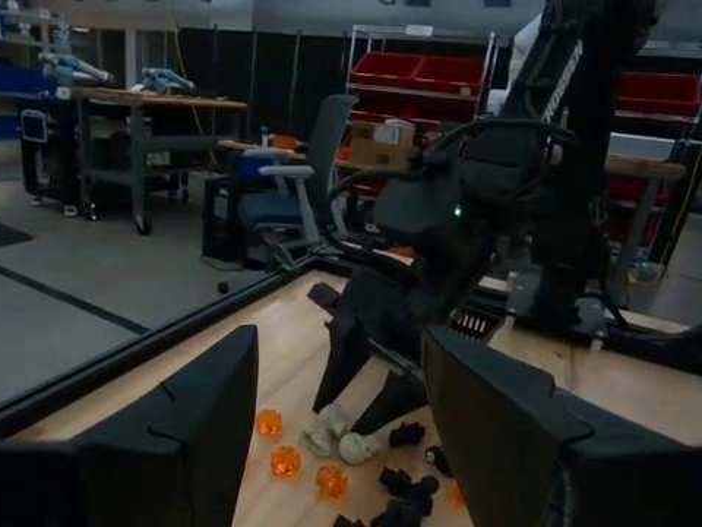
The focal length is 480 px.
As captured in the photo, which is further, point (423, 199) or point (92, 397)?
point (92, 397)

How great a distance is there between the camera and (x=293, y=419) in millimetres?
412

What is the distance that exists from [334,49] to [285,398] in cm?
416.0

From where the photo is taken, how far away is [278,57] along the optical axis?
4.25 m

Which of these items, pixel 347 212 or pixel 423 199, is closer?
pixel 423 199

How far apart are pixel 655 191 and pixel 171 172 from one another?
314.5cm

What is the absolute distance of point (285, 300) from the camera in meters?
0.65

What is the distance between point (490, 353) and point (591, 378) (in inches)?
21.53

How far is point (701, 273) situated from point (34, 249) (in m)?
4.74

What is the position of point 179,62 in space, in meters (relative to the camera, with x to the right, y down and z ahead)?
(-1.739, -2.033, 4.646)

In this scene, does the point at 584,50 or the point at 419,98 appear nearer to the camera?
the point at 584,50

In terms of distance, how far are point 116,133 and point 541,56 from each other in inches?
143.26

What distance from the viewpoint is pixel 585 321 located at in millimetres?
661

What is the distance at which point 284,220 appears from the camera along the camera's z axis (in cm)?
233.9

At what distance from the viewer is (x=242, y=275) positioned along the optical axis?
2905 mm

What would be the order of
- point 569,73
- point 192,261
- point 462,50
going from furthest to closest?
1. point 462,50
2. point 192,261
3. point 569,73

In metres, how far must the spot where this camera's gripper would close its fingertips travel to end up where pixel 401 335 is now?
0.26

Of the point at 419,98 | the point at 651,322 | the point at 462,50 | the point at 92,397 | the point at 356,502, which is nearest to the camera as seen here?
the point at 356,502

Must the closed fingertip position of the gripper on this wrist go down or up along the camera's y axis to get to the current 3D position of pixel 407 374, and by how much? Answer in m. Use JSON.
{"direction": "down", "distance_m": 0.064}

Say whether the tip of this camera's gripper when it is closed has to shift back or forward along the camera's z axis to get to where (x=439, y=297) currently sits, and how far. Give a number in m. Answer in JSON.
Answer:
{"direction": "forward", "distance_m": 0.255}

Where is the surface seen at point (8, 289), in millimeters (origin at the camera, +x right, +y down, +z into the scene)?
(-1777, 133, 2288)

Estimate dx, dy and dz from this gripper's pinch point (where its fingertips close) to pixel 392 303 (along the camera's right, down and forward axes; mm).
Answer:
(30, 10, 245)

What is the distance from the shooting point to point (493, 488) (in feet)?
0.26

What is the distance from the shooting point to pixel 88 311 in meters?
2.20

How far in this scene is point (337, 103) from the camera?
2352 mm

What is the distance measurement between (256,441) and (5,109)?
5.75 metres

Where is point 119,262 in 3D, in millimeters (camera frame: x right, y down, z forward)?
(-1442, -5, 2822)
